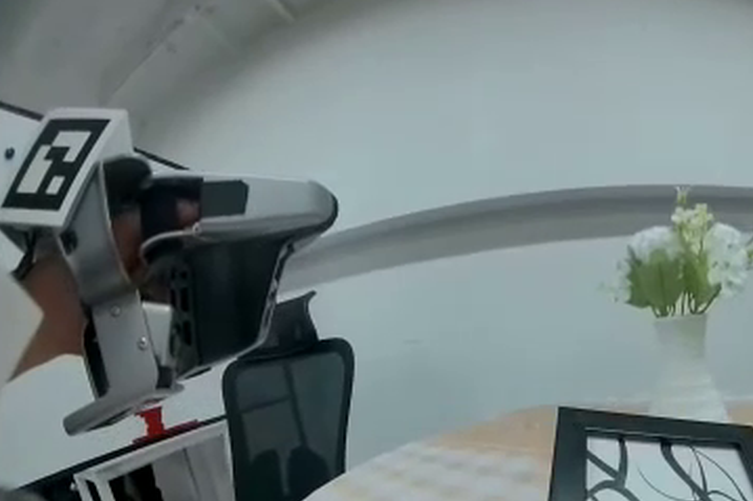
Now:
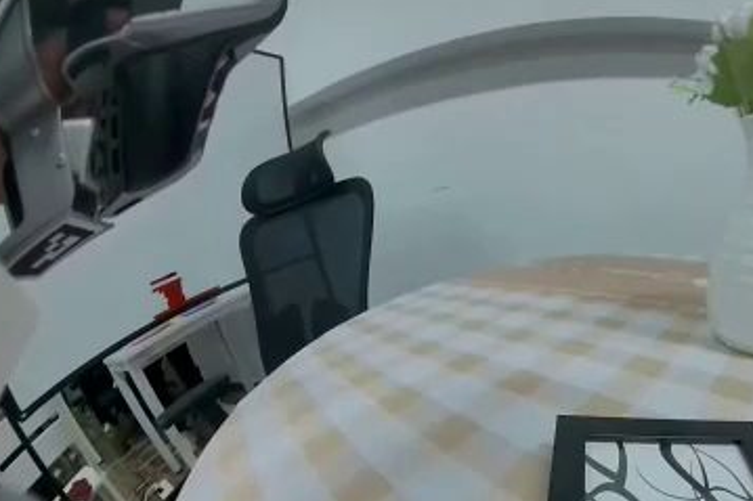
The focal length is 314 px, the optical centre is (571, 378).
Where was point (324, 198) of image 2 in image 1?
[306, 353]
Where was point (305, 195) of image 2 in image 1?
[288, 349]
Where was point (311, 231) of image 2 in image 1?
[292, 383]
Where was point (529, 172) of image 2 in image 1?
[491, 327]
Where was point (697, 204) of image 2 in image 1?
[641, 342]
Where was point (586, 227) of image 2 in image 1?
[544, 373]
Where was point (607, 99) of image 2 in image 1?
[555, 260]
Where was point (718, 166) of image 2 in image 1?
hidden
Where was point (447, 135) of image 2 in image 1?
[417, 293]
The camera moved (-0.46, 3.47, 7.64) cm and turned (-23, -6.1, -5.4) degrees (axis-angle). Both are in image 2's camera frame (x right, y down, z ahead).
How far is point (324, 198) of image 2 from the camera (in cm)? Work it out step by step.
Match in image 1: (306, 353)
Lens distortion: too large to triangulate
Estimated depth ≈ 59.0 cm
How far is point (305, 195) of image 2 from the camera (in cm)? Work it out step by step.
Match in image 1: (288, 349)
Lens distortion: too large to triangulate
Estimated depth ≈ 58.5 cm
